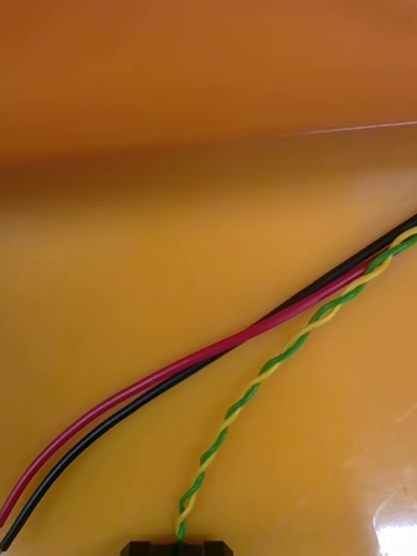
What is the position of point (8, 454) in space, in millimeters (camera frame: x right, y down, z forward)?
(-40, 35, 93)

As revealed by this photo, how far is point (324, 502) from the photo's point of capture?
0.098 m

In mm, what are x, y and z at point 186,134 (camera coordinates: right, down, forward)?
(-4, -25, 87)

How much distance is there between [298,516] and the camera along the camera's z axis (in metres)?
0.098

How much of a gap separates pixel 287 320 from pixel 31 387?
51 mm

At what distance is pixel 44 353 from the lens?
3.57 inches

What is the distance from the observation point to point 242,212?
0.089m

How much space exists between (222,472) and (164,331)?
0.031 m

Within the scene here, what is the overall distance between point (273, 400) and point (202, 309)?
0.023m

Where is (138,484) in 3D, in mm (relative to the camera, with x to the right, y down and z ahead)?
(-14, 42, 95)

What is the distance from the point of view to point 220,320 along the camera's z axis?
0.092m

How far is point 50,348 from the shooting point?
91 millimetres

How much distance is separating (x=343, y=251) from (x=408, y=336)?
0.021m

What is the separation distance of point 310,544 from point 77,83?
0.100 meters

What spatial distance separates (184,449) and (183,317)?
27mm

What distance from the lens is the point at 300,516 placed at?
0.098m

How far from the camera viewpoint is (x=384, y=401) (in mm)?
96

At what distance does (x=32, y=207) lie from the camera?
3.44 inches
